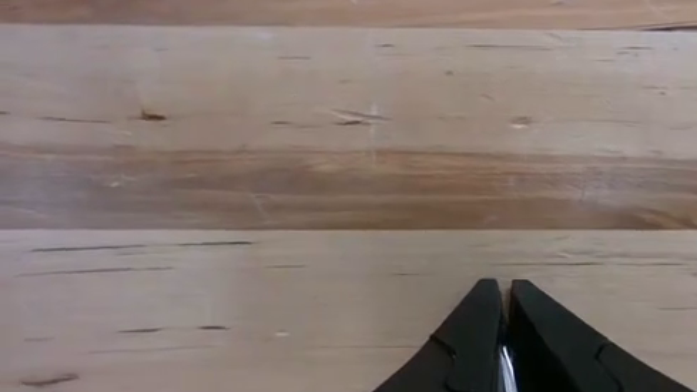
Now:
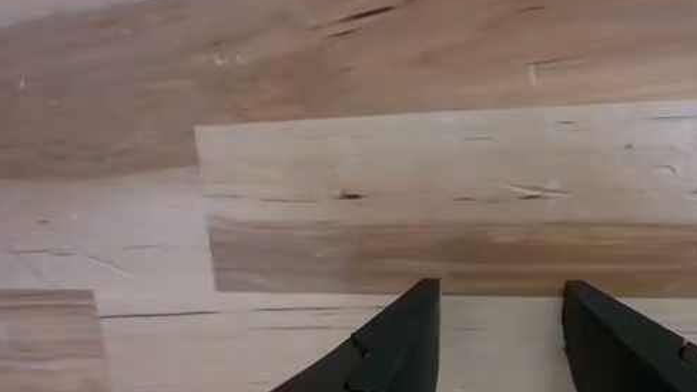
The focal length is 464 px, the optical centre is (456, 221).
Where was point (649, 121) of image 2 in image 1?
[468, 48]
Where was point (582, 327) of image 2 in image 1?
on the gripper
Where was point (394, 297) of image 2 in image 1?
[204, 232]
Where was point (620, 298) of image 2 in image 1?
[443, 231]
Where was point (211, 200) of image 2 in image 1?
out of view
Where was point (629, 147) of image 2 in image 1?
[449, 74]
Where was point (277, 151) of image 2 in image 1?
[60, 60]
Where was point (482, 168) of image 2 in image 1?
[301, 90]
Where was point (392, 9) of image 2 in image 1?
out of view
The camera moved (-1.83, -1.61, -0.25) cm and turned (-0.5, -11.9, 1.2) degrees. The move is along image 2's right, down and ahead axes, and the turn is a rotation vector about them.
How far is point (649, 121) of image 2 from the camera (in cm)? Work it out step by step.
Match in image 1: (468, 48)
Lens distortion: small
With the camera's turn undone = (468, 48) rotated by (0.5, 11.9, -1.2) degrees = (563, 37)
Disparity in x = 563 − 649 = -86 px
Pixels from centre = 563 − 456 = 107 px
Depth = (focal length × move right − pixels from centre × move ahead) ÷ disparity = (464 × (-1.83) − 107 × (-0.25)) ÷ (-86) = (-849.12 − (-26.75)) ÷ (-86) = -822.37 ÷ (-86) = 9.6 cm
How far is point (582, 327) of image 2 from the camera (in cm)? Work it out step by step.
Match in image 1: it moves with the camera, so can't triangulate
Estimated depth ≈ 8.6 cm
